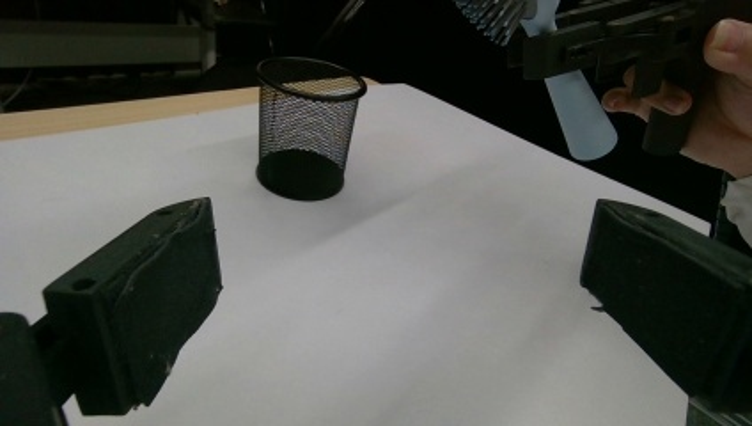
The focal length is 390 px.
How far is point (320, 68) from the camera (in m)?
0.349
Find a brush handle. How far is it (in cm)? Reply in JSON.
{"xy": [586, 125], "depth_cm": 24.2}
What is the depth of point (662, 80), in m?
0.241
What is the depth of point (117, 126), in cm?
37.2
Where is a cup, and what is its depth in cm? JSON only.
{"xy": [302, 100], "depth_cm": 28.5}
